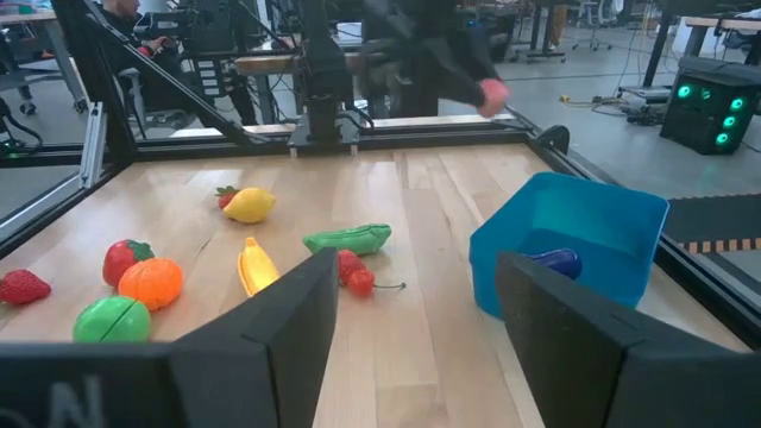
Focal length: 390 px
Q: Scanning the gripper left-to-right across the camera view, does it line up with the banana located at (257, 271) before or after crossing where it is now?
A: before
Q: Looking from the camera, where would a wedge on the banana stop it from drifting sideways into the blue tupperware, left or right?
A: right
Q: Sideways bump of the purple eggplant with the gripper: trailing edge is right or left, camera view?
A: left
